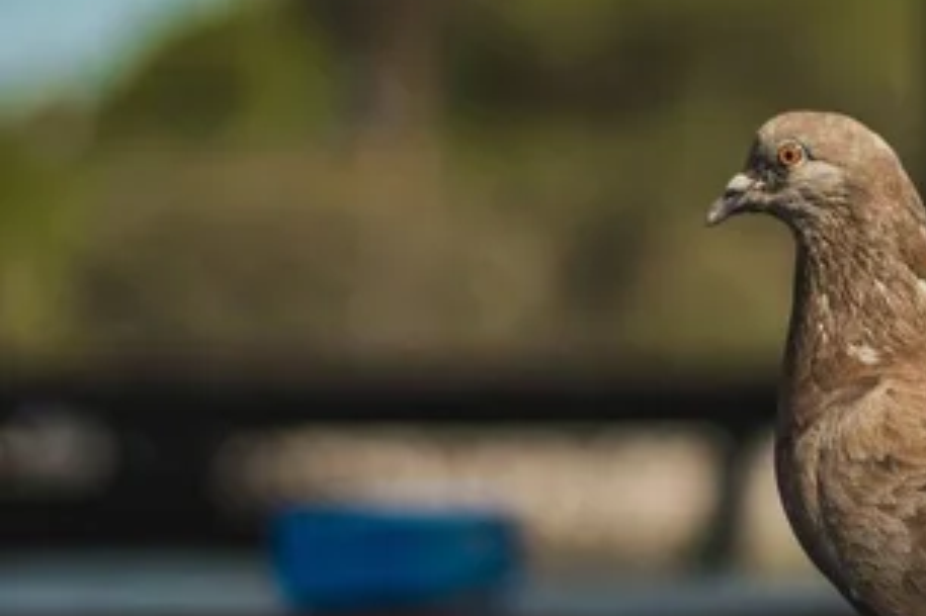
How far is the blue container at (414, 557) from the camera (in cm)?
294.9
